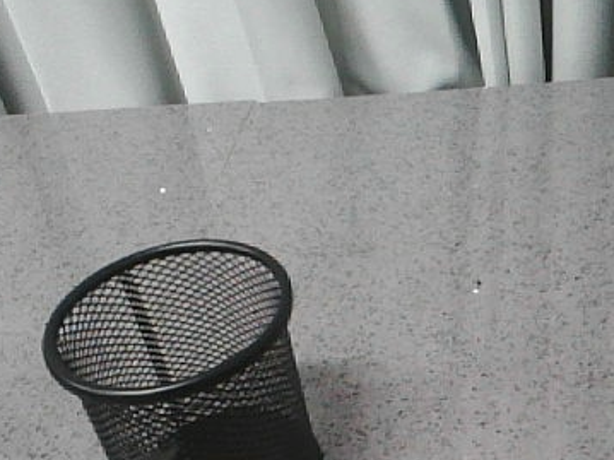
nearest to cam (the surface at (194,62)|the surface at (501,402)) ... The surface at (501,402).
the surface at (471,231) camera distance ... 49.1 cm.
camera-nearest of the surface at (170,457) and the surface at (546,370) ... The surface at (170,457).
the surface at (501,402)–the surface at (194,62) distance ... 42.4 cm.
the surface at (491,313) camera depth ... 42.5 cm.
